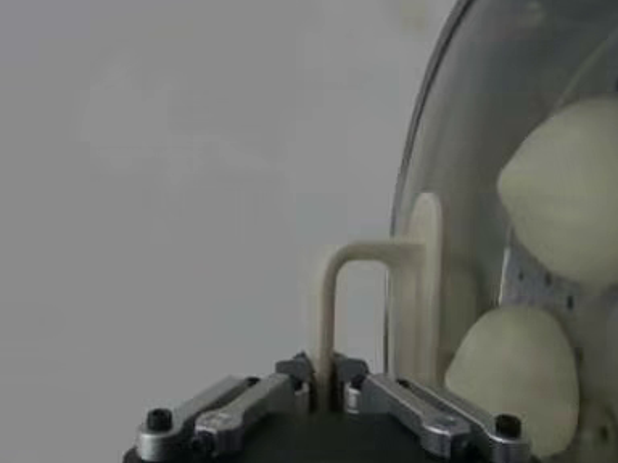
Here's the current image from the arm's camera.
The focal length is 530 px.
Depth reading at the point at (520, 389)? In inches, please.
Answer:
Approximately 10.3 inches.
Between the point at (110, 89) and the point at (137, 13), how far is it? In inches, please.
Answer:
Approximately 3.4 inches.
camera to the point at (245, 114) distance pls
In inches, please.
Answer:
Approximately 21.9 inches.
